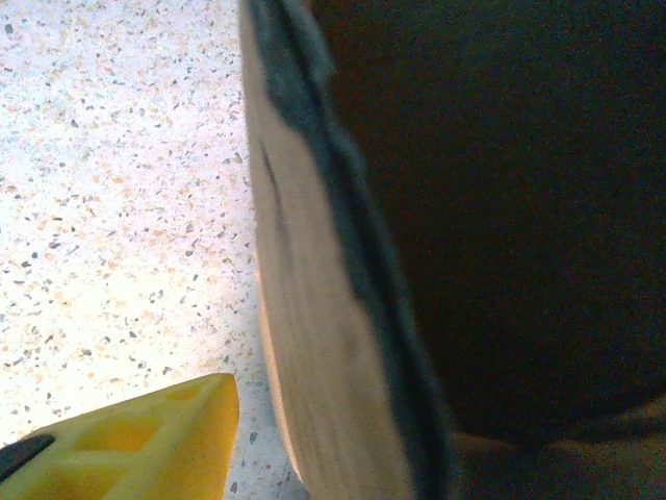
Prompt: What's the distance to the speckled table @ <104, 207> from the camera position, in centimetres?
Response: 17.4 centimetres.

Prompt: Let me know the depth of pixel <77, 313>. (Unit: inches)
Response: 6.3 inches.

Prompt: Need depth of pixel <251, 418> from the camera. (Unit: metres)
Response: 0.164 metres.

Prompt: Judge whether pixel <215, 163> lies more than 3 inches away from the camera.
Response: Yep.

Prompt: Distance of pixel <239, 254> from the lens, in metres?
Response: 0.183 metres.

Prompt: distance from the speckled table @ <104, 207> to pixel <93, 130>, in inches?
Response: 1.5 inches.

